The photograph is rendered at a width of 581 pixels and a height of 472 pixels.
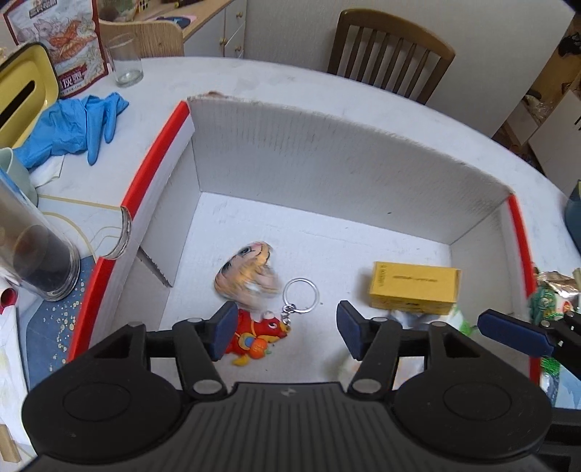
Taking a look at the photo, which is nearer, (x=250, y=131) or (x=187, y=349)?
(x=187, y=349)

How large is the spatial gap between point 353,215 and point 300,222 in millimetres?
51

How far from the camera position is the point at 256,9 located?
717mm

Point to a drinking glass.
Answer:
[125,59]

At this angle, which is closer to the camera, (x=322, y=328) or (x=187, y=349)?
(x=187, y=349)

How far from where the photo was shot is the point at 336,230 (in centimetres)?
25.5

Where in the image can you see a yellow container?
(17, 98)

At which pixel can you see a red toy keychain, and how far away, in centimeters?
(255, 332), 19.3 centimeters

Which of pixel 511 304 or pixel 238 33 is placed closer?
pixel 511 304

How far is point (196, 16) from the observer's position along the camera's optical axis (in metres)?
0.419

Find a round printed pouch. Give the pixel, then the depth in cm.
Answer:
(247, 270), 19.6 cm

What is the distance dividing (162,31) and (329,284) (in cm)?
48.9

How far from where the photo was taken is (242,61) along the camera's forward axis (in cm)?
37.5

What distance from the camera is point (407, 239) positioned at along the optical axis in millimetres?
262

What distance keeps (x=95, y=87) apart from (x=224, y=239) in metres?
0.385

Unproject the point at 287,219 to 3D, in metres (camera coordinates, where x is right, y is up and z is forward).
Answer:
(0.000, 0.021, 0.252)

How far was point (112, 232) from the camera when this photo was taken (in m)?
0.222

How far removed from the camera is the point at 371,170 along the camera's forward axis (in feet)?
0.662

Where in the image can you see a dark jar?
(32, 250)

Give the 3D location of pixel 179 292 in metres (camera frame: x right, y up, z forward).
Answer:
(-0.089, -0.042, 0.210)

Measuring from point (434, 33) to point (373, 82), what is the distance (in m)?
0.348

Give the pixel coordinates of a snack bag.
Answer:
[62,40]

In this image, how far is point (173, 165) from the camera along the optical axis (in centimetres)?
15.9
